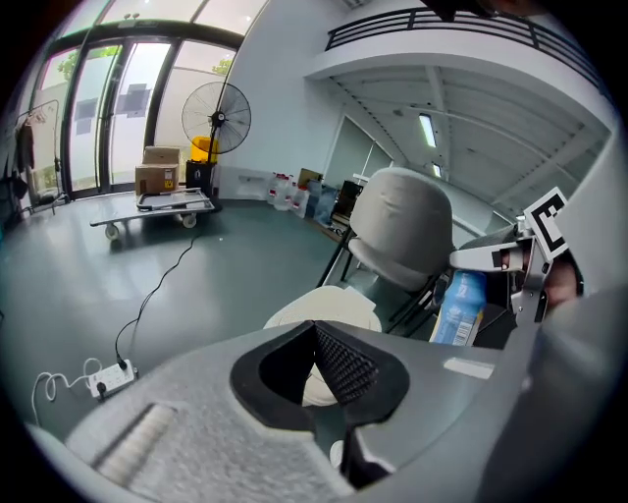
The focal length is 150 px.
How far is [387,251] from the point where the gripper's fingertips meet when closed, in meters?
0.425

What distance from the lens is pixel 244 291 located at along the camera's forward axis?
2.652 ft

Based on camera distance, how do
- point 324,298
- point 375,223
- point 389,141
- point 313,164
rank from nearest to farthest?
point 324,298, point 375,223, point 313,164, point 389,141

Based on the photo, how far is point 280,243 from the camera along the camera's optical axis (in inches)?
56.26

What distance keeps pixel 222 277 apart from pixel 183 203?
836 millimetres

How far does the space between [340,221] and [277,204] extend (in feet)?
6.642

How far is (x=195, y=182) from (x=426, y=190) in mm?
2384

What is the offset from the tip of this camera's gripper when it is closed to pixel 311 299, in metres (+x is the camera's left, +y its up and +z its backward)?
(0.010, -0.077, -0.266)

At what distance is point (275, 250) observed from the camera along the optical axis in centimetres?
129.8

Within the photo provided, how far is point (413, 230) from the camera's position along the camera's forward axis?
375 millimetres

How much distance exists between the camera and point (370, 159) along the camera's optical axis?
427.0cm

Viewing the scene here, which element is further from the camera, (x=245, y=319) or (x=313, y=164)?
(x=313, y=164)

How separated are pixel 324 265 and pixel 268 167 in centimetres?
212.2

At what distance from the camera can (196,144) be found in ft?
4.893

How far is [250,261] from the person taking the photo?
105.2cm

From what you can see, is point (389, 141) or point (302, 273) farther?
point (389, 141)

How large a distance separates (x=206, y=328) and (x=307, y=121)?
3.338 meters

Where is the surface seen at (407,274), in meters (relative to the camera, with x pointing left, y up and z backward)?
(-0.422, -0.111, -0.587)

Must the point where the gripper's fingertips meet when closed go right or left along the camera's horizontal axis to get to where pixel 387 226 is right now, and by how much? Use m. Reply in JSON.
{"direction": "right", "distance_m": 0.222}

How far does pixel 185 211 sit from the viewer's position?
1027 mm

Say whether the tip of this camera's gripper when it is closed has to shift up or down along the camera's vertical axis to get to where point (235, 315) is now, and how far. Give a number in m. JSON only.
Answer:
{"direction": "down", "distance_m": 0.279}

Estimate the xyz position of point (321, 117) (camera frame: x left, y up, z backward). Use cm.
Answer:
(-18.0, 267.8, -241.1)

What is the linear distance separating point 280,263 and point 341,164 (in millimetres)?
3590

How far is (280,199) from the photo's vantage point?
7.295 feet

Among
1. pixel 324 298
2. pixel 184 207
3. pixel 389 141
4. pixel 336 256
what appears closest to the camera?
pixel 324 298

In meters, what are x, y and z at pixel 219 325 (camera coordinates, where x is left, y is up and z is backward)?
(0.434, -0.356, -0.581)
